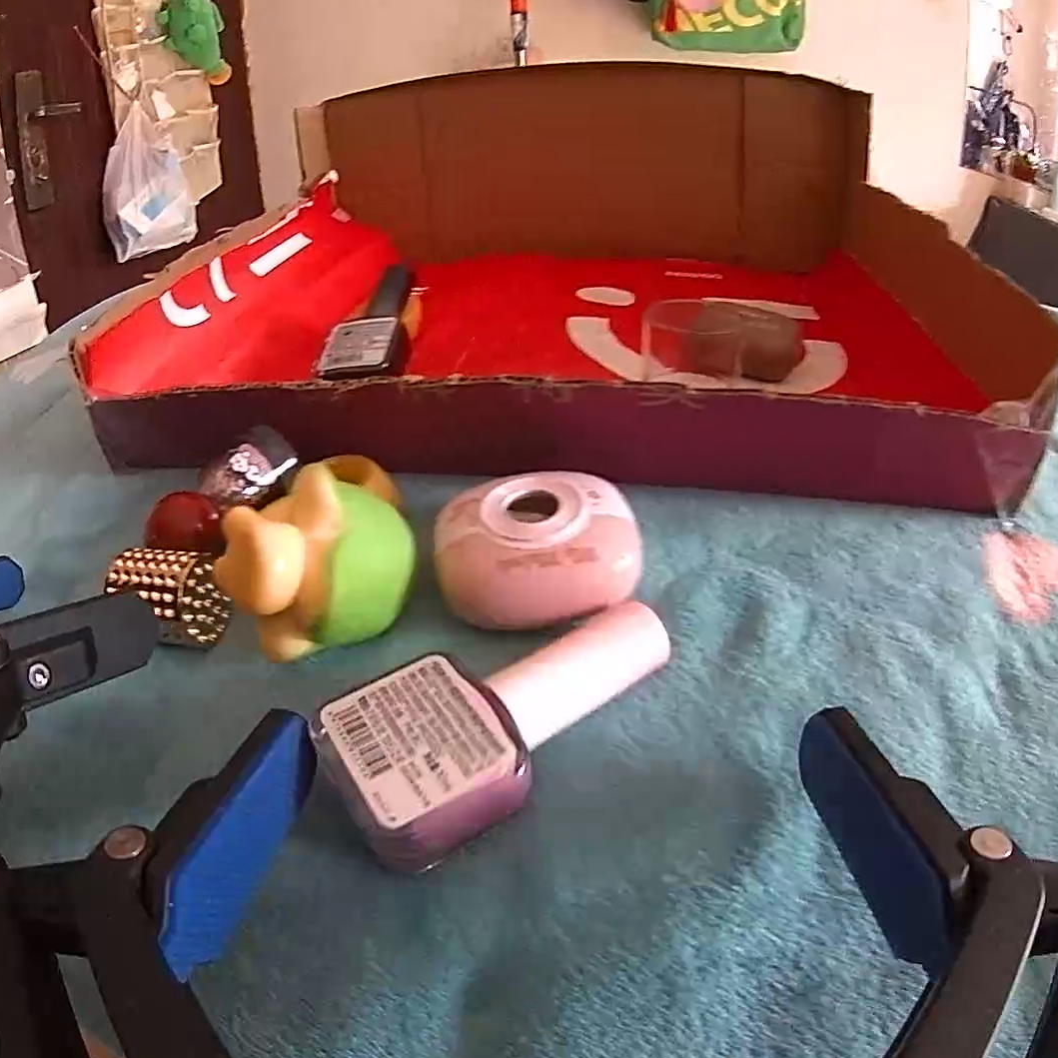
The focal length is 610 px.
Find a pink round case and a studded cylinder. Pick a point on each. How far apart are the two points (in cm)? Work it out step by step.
Pink round case: at (539, 547), depth ≈ 13.8 cm
Studded cylinder: at (175, 592), depth ≈ 13.4 cm
Difference across the image ≈ 9.4 cm
Depth difference = 13.8 - 13.4 = 0.4 cm
Distance = √(difference across the image² + depth difference²) = √(9.4² + 0.4²) = 9.4 cm
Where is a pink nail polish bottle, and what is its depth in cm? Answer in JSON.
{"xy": [455, 737], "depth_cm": 10.1}
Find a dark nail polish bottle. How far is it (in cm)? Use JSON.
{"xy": [370, 328], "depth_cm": 22.8}
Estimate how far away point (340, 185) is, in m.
0.359
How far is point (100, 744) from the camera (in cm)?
11.8
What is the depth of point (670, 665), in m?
0.139
